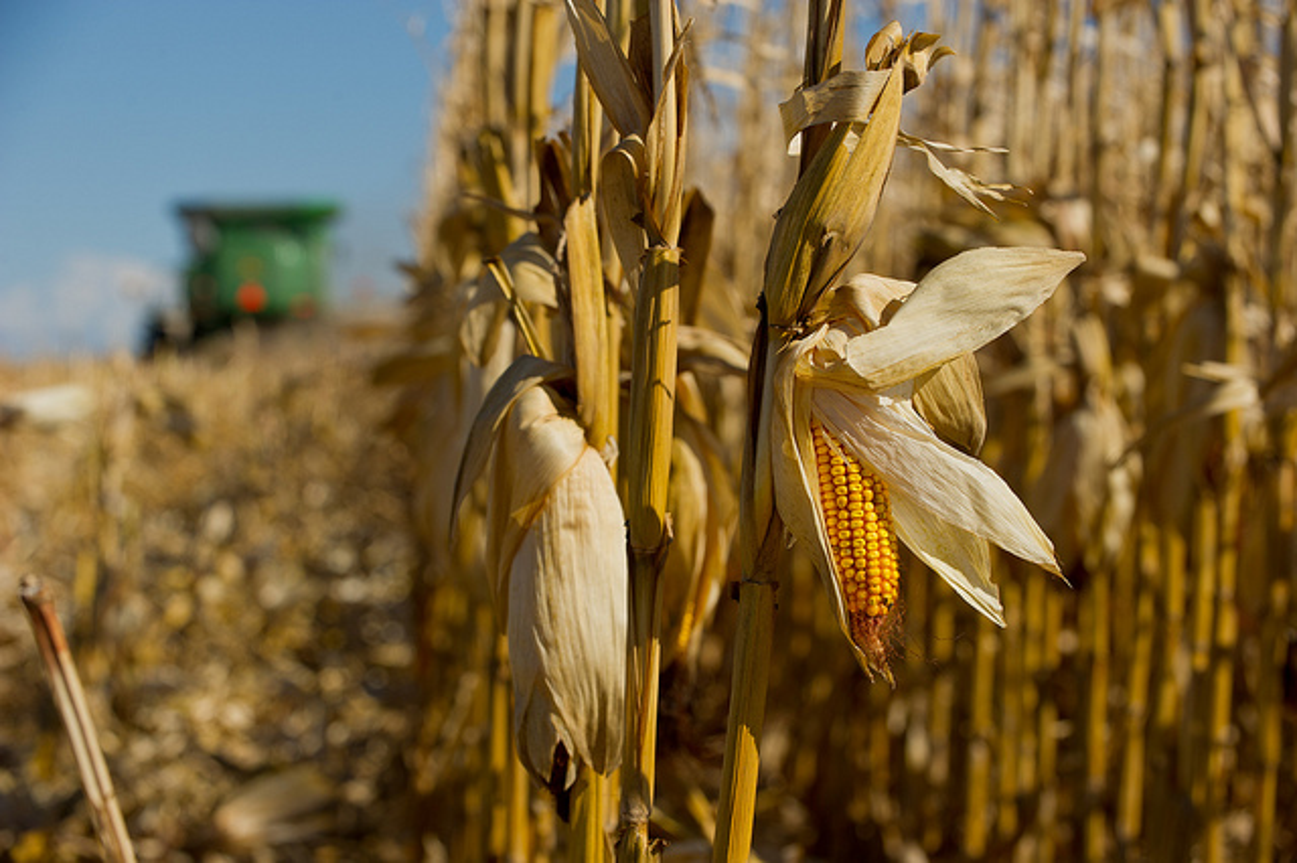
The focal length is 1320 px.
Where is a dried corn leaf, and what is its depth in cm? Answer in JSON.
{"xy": [829, 211], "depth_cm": 76.4}
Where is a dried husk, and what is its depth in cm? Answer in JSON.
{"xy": [558, 588], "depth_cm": 80.3}
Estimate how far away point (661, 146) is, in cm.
80.1
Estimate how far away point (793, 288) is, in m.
0.778
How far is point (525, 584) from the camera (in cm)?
81.7
